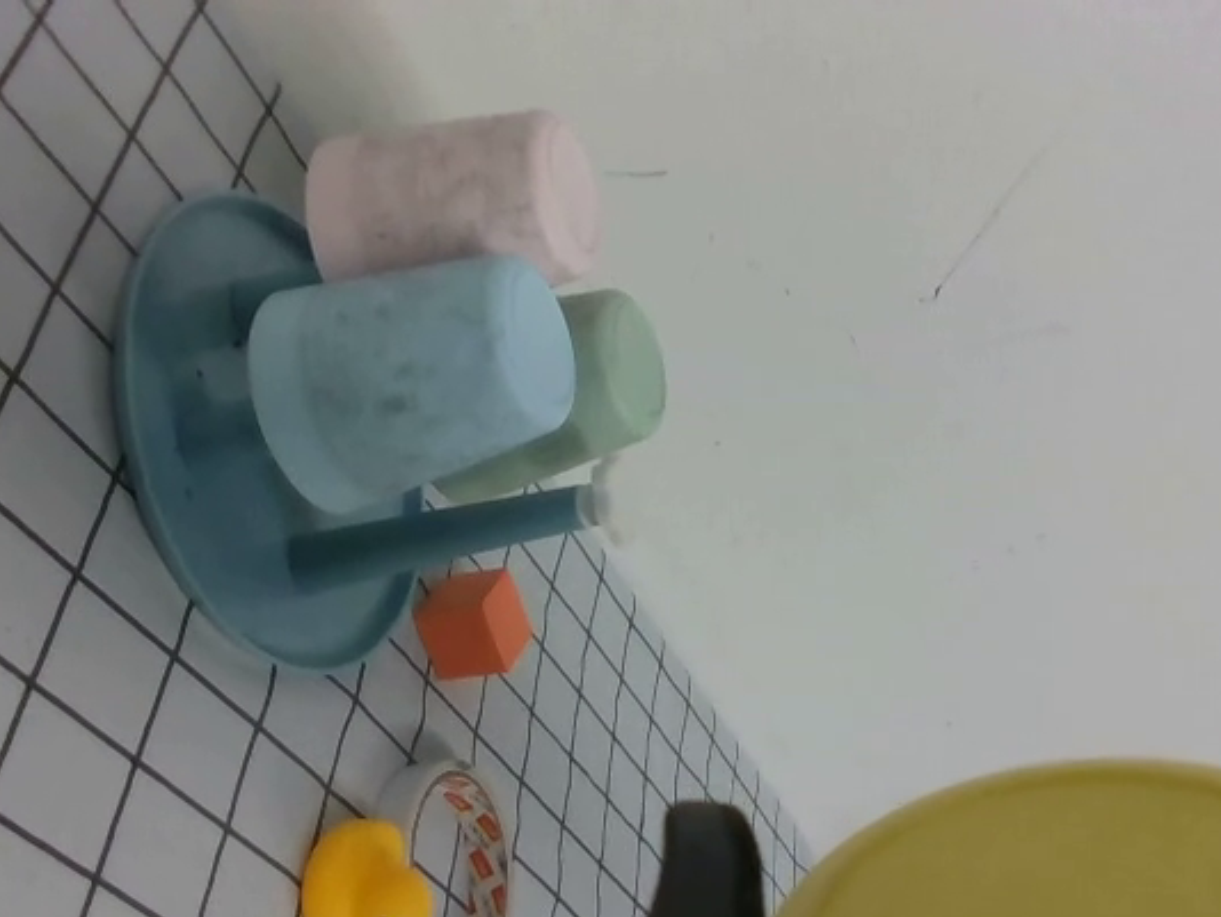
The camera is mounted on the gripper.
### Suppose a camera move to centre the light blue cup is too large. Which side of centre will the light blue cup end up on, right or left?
right

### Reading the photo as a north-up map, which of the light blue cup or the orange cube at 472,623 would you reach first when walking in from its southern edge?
the orange cube

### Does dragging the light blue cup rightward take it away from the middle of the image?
no

